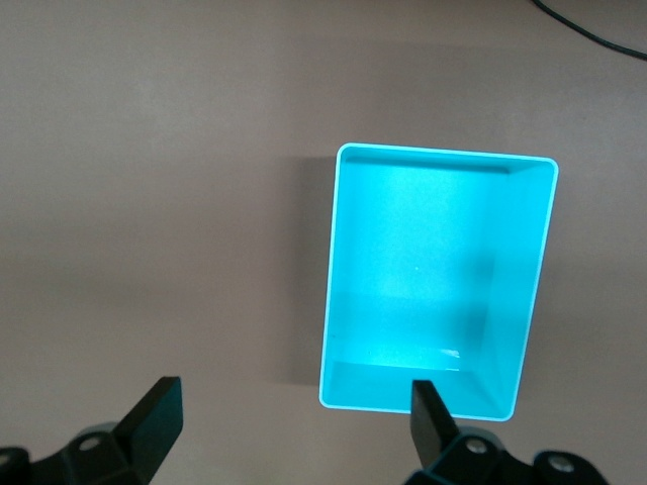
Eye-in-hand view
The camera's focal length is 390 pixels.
- Euclidean distance to the turquoise bin seen at <441, 229> from fingertips: 41.5 centimeters
